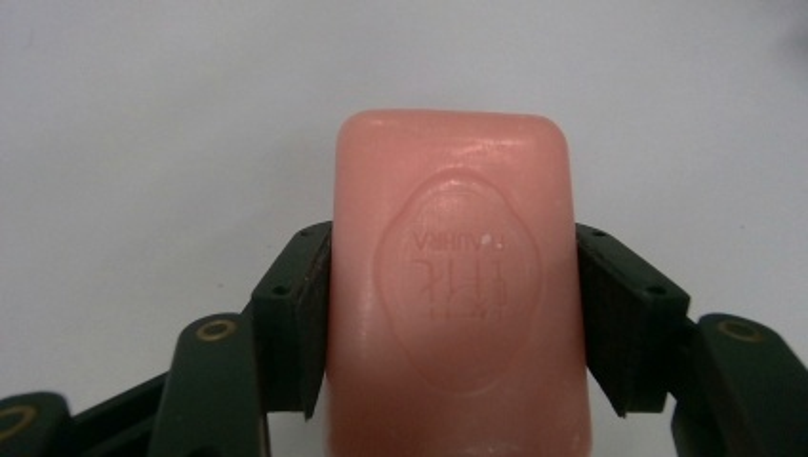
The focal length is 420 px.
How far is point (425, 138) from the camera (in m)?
0.08
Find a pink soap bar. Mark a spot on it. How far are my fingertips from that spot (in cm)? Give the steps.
Where the fingertips would meet: pixel (439, 256), depth ≈ 11.4 cm
Pink soap bar: pixel (456, 368), depth ≈ 7.0 cm
Forward = object depth - fingertip depth = 7.0 - 11.4 = -4.4 cm
Right of the fingertips ≈ -0.1 cm
Down from the fingertips ≈ 1.6 cm
Distance = √(forward² + right² + down²) = √((-4.4)² + (-0.1)² + 1.6²) = 4.7 cm
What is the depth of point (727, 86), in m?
0.15
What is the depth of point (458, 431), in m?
0.07
